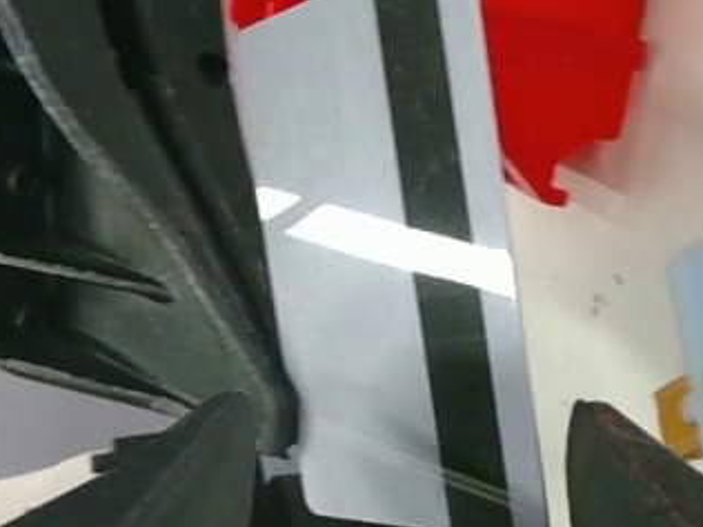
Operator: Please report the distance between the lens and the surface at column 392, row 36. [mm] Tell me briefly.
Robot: Looking through the camera, the surface at column 392, row 36 is about 144mm away.
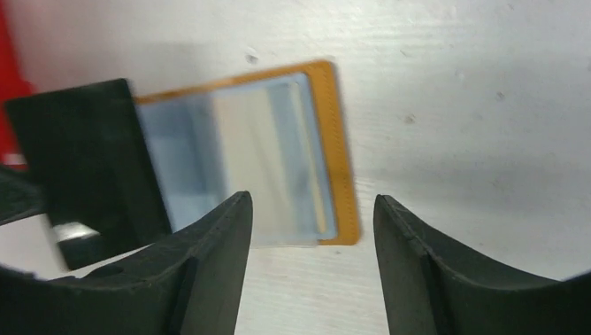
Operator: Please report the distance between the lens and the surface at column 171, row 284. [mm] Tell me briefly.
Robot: Looking through the camera, the surface at column 171, row 284 is about 71mm away.
